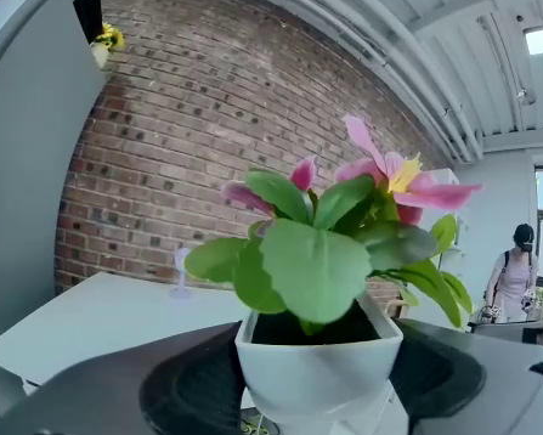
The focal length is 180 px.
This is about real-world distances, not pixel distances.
The segment joining pixel <396, 84> and pixel <232, 212> has a length of 5.9ft.
Pixel <467, 271> appears at a camera distance of 4.1ft.
Relative to the camera, pixel <465, 120> sits at a depth of 3.5ft.
Along the camera's viewing axis, pixel <158, 174> is 2.5ft out.
